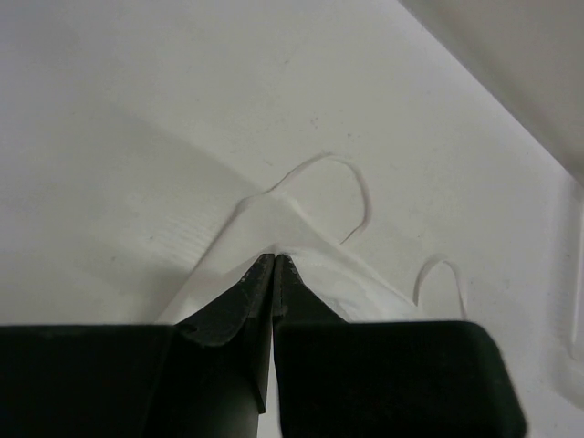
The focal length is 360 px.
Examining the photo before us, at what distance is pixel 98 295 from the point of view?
0.233 m

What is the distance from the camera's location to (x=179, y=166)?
0.269m

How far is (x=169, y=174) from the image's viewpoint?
264 mm

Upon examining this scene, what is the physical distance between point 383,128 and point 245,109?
0.160 m

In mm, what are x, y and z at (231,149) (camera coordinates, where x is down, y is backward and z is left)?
(-61, -291, 44)

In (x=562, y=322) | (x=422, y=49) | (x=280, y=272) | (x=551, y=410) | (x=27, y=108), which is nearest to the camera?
(x=280, y=272)

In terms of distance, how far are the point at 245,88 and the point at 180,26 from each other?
0.224 feet

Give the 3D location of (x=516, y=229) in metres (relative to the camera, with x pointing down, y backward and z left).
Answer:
(0.007, -0.483, -0.318)

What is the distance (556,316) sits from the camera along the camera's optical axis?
0.508 m

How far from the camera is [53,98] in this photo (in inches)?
9.18

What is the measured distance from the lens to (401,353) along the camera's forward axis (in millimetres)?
32

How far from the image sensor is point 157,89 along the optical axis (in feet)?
0.876

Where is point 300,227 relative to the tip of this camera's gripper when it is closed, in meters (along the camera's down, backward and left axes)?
(-0.013, -0.165, -0.018)

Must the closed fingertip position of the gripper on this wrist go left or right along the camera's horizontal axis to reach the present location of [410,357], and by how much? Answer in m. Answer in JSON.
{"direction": "right", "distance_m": 0.016}

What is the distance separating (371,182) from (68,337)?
1.149ft

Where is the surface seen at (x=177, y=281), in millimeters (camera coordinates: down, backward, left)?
(42, -259, 78)

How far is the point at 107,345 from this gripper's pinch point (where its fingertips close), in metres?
0.118

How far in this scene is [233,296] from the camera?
3.85 inches

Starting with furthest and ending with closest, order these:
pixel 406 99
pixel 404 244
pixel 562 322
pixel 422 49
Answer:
pixel 562 322 > pixel 422 49 > pixel 406 99 > pixel 404 244

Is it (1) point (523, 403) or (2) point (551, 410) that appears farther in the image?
(2) point (551, 410)

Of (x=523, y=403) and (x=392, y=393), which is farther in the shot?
(x=523, y=403)

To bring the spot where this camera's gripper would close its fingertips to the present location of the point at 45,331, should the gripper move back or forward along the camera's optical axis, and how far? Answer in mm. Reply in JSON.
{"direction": "back", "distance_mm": 116}

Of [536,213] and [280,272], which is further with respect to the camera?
[536,213]

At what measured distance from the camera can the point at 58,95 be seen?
0.770 feet

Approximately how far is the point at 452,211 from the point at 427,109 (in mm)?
124

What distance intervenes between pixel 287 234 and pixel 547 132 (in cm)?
49.1
